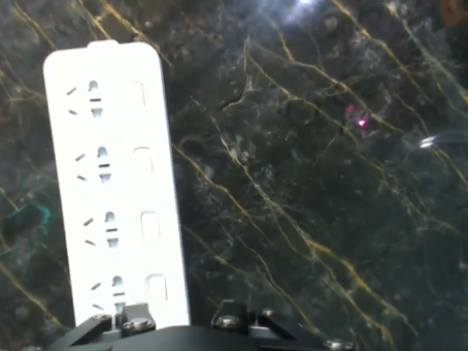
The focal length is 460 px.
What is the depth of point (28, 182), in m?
0.315
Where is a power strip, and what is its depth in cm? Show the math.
Location: (102, 76)
Opposite edges: (60, 192), (173, 179)
Apparent span = sqrt((173 - 60)^2 + (192 - 179)^2) = 114 px
Physical span: about 7.0 cm
Distance = focal length * physical span / apparent span = 460 * 7.0 / 114 = 28.2 cm
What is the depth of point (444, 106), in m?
0.312
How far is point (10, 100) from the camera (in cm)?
31.2
